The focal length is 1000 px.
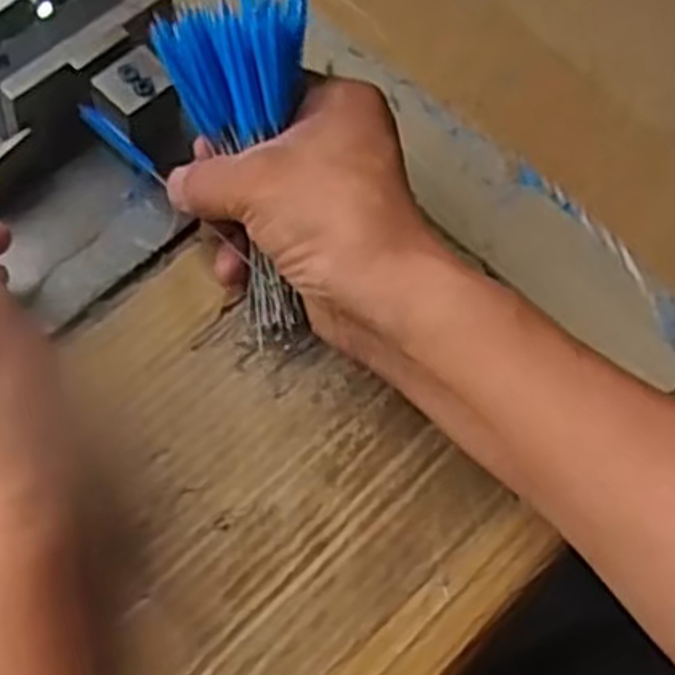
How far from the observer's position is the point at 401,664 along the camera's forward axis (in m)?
0.386

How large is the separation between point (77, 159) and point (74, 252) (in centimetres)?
5.1

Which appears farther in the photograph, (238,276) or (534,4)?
(534,4)

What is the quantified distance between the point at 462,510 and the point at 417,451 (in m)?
0.031

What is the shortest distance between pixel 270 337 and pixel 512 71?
7.99 inches

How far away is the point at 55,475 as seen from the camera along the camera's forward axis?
346 millimetres

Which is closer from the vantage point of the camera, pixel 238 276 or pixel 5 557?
pixel 5 557

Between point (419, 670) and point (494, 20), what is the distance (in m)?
0.334

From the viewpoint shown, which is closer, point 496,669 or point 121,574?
point 121,574

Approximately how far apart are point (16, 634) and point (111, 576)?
7.0 centimetres

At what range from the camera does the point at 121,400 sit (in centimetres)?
41.7

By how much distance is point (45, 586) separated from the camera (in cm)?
32.8

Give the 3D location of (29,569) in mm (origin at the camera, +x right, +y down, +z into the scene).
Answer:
(-104, 78, 325)

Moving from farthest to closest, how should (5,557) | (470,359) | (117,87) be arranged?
(117,87) > (470,359) > (5,557)

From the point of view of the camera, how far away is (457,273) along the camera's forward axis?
0.358 meters

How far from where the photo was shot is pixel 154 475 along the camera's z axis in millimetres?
404

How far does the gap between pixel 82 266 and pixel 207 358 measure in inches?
2.71

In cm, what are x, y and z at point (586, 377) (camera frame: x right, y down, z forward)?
(8.3, 1.4, 34.7)

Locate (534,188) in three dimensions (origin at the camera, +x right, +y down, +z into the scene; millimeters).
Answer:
(93, -70, 500)

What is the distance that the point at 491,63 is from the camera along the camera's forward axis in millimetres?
534

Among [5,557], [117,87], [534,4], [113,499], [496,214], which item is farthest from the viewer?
[534,4]

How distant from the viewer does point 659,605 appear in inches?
13.46

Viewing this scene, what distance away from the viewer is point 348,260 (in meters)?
0.365
